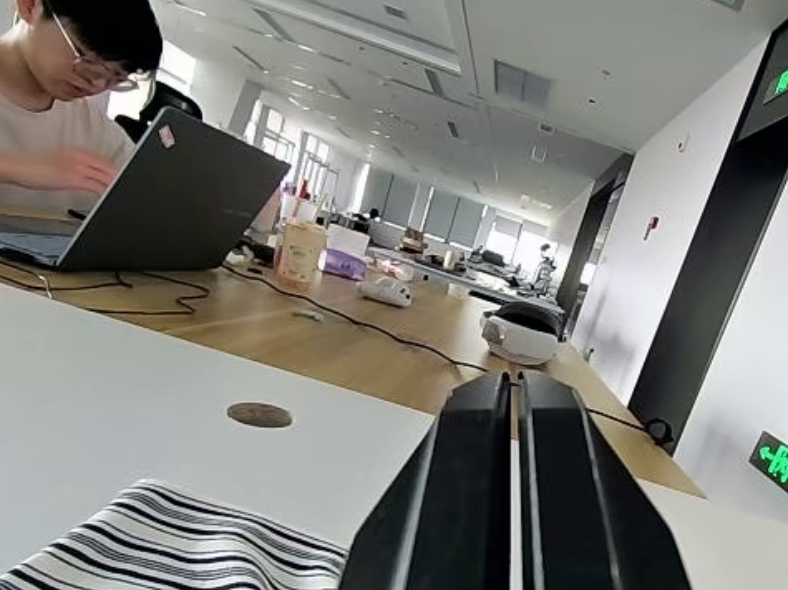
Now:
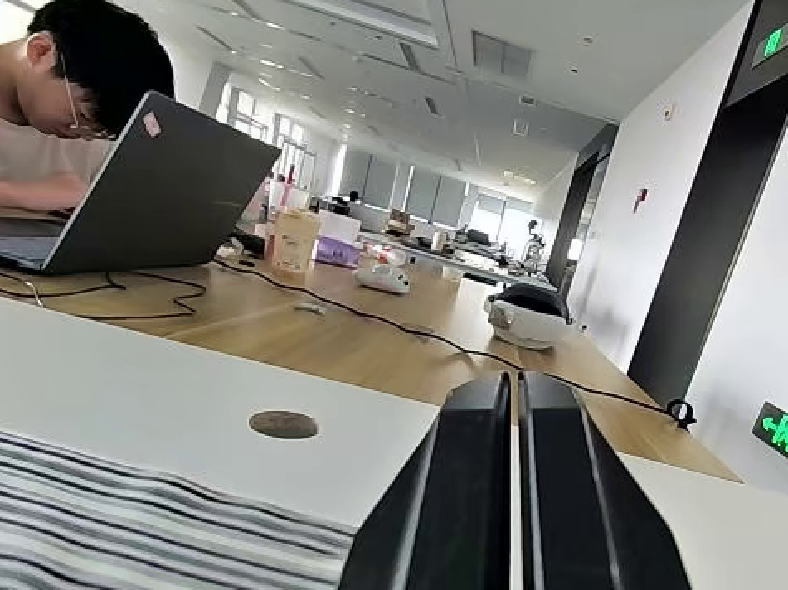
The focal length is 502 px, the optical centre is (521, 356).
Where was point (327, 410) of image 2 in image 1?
[306, 406]
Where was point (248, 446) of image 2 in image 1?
[220, 432]
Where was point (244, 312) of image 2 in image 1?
[244, 314]
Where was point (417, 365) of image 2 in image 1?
[402, 372]
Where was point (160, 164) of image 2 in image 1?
[173, 174]
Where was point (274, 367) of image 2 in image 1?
[261, 364]
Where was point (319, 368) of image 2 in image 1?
[305, 369]
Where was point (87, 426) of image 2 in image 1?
[74, 404]
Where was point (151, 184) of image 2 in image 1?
[164, 191]
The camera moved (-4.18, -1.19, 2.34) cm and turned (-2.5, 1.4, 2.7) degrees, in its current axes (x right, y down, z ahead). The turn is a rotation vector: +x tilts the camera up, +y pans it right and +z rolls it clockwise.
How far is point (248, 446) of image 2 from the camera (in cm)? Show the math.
Same point in image 1: (220, 432)
Lens distortion: small
With the camera's turn undone = (220, 432) rotated by (2.5, -1.4, -2.7) degrees = (209, 425)
Shift in x = 209 - 248 = -39 px
Pixels from centre = 209 - 521 = -312 px
Depth = (focal length * move right - pixels from centre * move ahead) / shift = (502 * (-4.18) - (-312) * 2.34) / (-39) = (-2098.36 - (-730.08)) / (-39) = -1368.28 / (-39) = 35.1 cm
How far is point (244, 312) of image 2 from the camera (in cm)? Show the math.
Same point in image 1: (244, 314)
Lens distortion: small
With the camera's turn undone = (244, 314) rotated by (2.5, -1.4, -2.7) degrees = (224, 305)
Shift in x = 224 - 244 = -20 px
Pixels from centre = 224 - 521 = -297 px
Depth = (focal length * move right - pixels from centre * move ahead) / shift = (502 * (-4.18) - (-297) * 2.34) / (-20) = (-2098.36 - (-694.98)) / (-20) = -1403.38 / (-20) = 70.2 cm
